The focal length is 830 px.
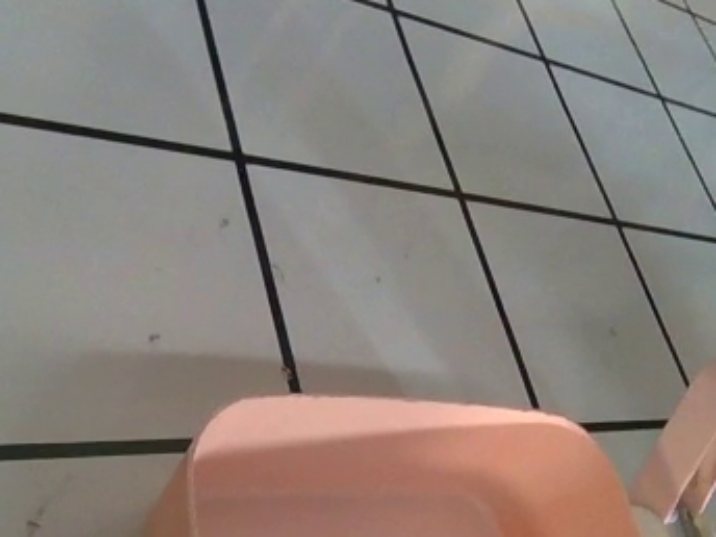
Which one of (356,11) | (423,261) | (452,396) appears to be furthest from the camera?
(356,11)

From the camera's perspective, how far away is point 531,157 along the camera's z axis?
38.4 centimetres

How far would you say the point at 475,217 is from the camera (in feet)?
1.10

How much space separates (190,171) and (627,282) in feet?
0.69

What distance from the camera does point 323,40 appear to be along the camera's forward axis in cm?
34.0

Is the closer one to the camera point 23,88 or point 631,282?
point 23,88

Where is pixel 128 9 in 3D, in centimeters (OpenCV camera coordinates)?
(-7.8, -8.7, 28.5)

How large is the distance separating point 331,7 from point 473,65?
0.08 meters

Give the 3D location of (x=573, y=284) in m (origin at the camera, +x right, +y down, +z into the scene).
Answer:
(0.089, 0.007, 0.349)

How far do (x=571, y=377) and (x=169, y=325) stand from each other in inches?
6.39

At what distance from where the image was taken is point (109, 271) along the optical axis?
225 millimetres

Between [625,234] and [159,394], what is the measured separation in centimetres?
25.8

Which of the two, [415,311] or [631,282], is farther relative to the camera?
[631,282]

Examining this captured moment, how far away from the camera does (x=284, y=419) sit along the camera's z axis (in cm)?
18.9

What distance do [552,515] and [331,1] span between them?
0.753 ft

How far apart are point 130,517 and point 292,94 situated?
17.5cm

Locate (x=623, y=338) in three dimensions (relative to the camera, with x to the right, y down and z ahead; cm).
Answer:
(11.0, 3.0, 34.9)

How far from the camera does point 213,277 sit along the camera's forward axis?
0.24 m

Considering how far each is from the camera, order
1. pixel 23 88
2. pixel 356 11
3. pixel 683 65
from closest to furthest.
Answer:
1. pixel 23 88
2. pixel 356 11
3. pixel 683 65

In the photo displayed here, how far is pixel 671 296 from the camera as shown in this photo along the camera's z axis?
38.9 cm

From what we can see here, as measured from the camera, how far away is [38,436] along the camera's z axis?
0.19 m

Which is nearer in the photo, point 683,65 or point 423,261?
point 423,261

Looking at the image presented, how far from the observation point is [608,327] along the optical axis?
1.138ft
